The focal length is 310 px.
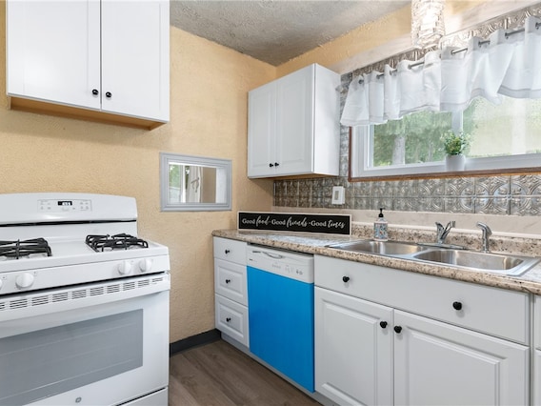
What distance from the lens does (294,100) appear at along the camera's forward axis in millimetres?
2206

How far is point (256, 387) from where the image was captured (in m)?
1.82

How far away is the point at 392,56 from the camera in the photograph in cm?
199

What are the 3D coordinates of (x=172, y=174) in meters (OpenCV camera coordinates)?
(-0.70, -0.20, 2.25)

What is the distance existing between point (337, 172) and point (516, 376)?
1.55m

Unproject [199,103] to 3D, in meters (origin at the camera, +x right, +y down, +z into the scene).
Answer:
(-0.54, -0.76, 2.37)

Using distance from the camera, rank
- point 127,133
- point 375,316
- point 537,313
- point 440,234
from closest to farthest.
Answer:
1. point 537,313
2. point 375,316
3. point 440,234
4. point 127,133

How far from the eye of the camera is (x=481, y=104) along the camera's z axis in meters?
1.70

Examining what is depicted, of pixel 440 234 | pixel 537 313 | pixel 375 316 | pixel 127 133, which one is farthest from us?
pixel 127 133

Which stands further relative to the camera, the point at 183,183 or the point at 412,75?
the point at 183,183

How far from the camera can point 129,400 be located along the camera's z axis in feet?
4.78

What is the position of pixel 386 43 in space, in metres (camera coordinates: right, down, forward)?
(0.76, -1.05, 2.04)

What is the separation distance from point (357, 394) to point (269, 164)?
160cm

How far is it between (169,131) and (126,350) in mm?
1420

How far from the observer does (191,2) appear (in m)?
1.95

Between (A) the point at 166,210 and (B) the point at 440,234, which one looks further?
(A) the point at 166,210

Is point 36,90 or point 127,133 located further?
point 127,133

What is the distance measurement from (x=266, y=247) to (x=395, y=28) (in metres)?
1.63

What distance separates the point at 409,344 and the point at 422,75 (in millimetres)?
1442

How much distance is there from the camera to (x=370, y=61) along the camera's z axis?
83.2 inches

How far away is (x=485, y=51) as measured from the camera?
1.56 metres

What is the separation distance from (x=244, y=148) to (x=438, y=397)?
6.86 ft

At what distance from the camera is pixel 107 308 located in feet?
4.49
